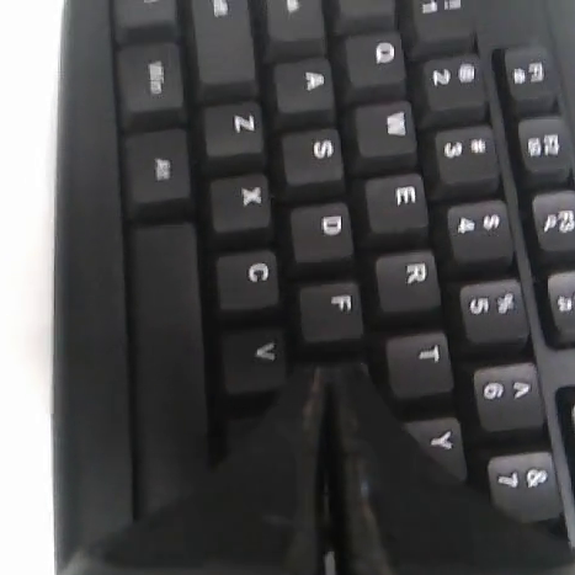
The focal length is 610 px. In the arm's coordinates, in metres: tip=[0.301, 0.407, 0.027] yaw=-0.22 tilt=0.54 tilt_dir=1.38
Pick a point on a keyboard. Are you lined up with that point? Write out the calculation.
Keyboard: pixel (374, 184)
Spot straight below the gripper: (326, 432)
Offset right in the picture ≈ 0.011 m
Offset up in the picture ≈ 0.061 m
Picture right, in the arm's axes = (cos(yaw), sin(yaw)) = (cos(-0.22), sin(-0.22)) = (0.976, -0.218)
Picture up, in the arm's axes = (-sin(yaw), cos(yaw)) = (0.218, 0.976)
Move = offset right · picture right + offset up · picture up = 0.011 · (0.976, -0.218) + 0.061 · (0.218, 0.976) = (0.024, 0.057) m
Target = tip + move = (0.301, 0.407) + (0.024, 0.057) = (0.325, 0.464) m
Distance to move = √(0.024² + 0.057²) = 0.062 m
Lined up (within 0.02 m)? 0.062 ≥ 0.02, so no
